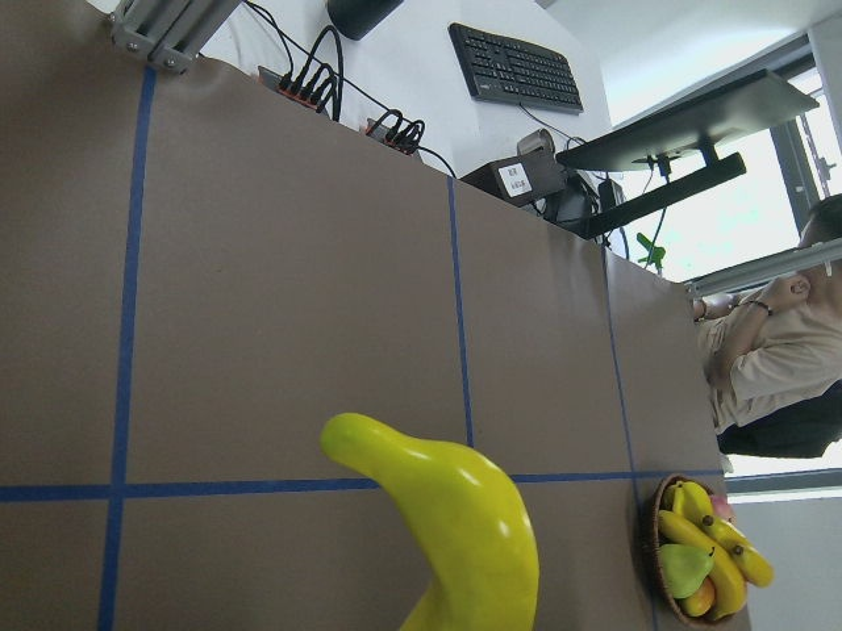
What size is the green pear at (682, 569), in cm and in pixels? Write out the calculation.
Actual size ≈ 7.5 cm
Edge pixels: (664, 573), (713, 563)
Size in pixels = sqrt((713 - 664)^2 + (573 - 563)^2) = 50 px
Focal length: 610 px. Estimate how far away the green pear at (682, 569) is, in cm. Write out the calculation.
Depth = focal length * actual size / size in pixels = 610 * 7.5 / 50 = 91.5 cm
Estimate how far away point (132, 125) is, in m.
0.509
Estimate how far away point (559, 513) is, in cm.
86.8
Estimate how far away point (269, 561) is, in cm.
51.9
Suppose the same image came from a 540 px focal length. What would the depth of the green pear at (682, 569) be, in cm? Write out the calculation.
Depth = focal length * actual size / size in pixels = 540 * 7.5 / 50 = 81.0 cm
